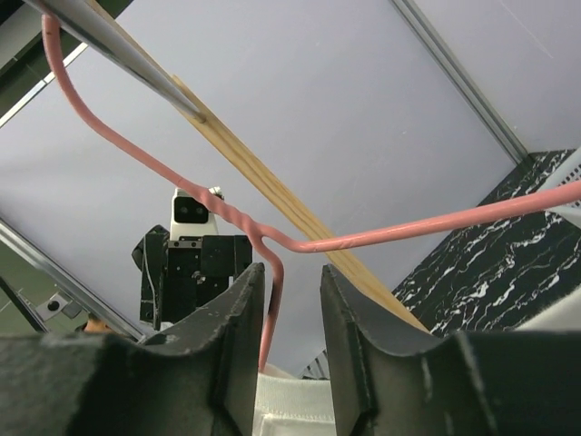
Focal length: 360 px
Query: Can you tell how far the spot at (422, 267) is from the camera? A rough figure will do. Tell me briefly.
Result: Depth: 910 millimetres.
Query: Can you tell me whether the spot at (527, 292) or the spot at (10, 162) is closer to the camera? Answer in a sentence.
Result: The closer one is the spot at (527, 292).
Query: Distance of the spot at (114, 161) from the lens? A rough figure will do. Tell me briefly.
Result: Roughly 823 millimetres from the viewpoint.
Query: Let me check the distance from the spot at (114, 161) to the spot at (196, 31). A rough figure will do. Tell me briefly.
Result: Somewhere around 356 millimetres.
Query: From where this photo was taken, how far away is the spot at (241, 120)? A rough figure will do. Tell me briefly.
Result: Estimated at 855 millimetres.
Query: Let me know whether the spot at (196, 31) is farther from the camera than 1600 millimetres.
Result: No
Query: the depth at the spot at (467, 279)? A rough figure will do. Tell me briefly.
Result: Roughly 757 millimetres.
